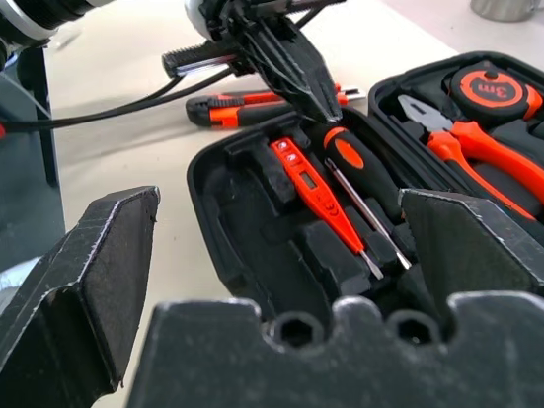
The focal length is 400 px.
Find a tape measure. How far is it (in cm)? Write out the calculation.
Location: (492, 98)
Endpoints: (454, 76), (529, 118)
Size in the image = √((529 − 454)² + (118 − 76)²) = 86 px
Real size ≈ 6.3 cm
Distance from the camera = focal length × real size / size in the image = 400 × 6.3 / 86 = 29.3 cm
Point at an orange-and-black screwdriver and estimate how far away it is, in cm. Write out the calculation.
Location: (312, 189)
Endpoints: (319, 217), (338, 202)
Size in the image = √((338 − 319)² + (217 − 202)²) = 24 px
Real size ≈ 1.6 cm
Distance from the camera = focal length × real size / size in the image = 400 × 1.6 / 24 = 26.7 cm
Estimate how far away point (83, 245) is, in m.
0.065
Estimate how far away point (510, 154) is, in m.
0.258
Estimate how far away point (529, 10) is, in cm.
42.2
